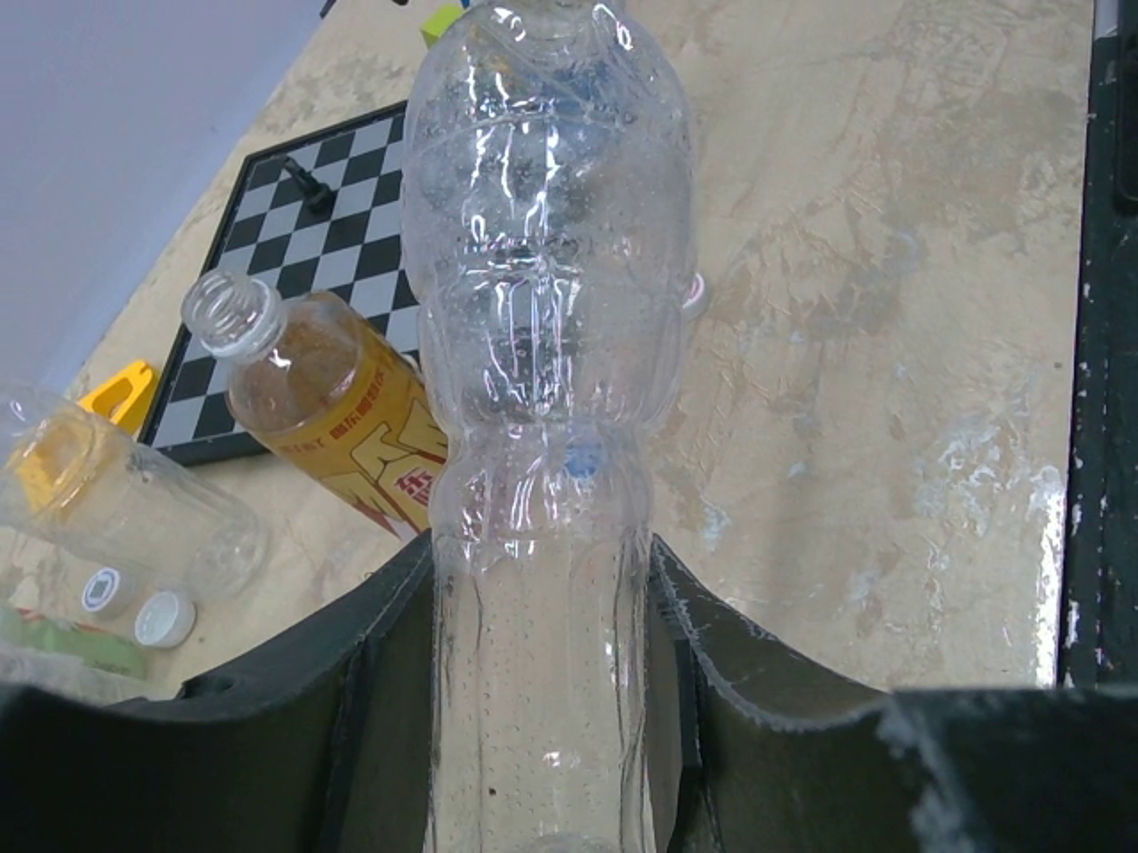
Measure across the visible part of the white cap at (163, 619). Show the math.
True span ≈ 3.5 cm
Opposite edges: (136, 619), (194, 619)
Span in pixels = 194 − 136 = 58 px
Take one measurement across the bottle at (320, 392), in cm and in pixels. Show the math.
True span ≈ 5.9 cm
Opposite edges: (273, 450), (372, 331)
Span in pixels = √((372 − 273)² + (450 − 331)²) = 155 px
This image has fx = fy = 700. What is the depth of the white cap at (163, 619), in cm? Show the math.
Distance from the camera = focal length × true span / span in pixels = 700 × 3.5 / 58 = 42.2 cm
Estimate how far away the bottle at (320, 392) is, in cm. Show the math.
Distance from the camera = focal length × true span / span in pixels = 700 × 5.9 / 155 = 26.6 cm
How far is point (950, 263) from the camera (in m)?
0.351
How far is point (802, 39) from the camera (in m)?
0.471
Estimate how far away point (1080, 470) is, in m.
0.283
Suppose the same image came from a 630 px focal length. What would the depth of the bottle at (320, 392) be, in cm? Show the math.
Distance from the camera = focal length × true span / span in pixels = 630 × 5.9 / 155 = 24.0 cm
